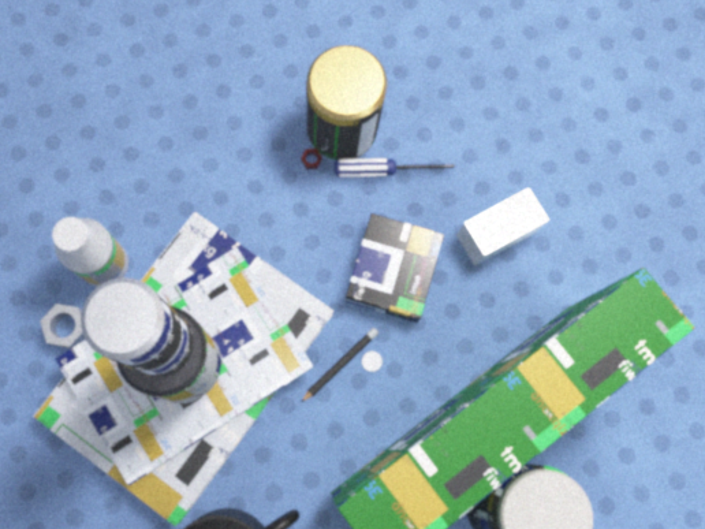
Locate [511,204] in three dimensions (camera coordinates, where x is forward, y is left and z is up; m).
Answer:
(0.756, -0.154, 0.058)

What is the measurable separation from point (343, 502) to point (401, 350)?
0.232 m

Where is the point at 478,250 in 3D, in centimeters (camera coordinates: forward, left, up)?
(75.1, -12.2, 1.3)

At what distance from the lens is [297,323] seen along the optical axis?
73.9 cm

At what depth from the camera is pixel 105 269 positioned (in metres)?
0.710

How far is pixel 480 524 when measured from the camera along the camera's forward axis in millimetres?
669

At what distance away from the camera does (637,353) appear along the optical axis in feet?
1.938

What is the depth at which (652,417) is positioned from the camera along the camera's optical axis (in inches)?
29.91

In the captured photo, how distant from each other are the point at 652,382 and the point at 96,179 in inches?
23.43

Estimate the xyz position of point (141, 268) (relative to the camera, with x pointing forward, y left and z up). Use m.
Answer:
(0.766, 0.213, -0.004)

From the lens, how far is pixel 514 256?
31.10 inches

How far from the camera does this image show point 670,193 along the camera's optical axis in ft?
2.672

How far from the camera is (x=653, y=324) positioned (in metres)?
0.597

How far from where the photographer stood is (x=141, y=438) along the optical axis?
0.695 meters

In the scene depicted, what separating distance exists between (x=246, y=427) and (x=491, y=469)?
0.250m
